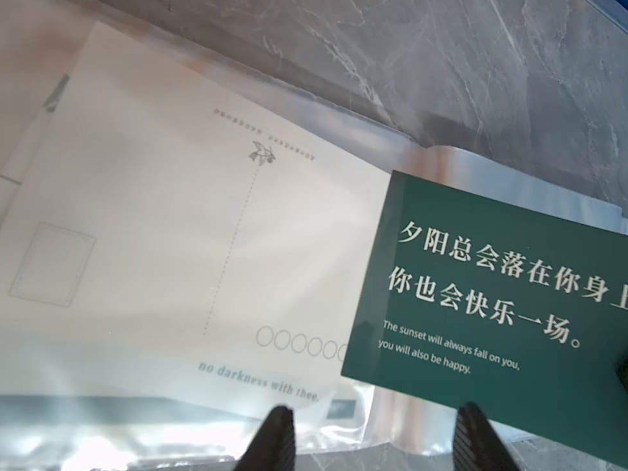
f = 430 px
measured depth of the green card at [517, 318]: 19.4 cm
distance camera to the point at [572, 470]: 29.8 cm
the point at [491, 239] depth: 19.7 cm
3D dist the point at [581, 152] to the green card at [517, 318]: 18.2 cm
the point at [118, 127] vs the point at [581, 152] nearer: the point at [118, 127]
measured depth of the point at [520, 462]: 27.5 cm
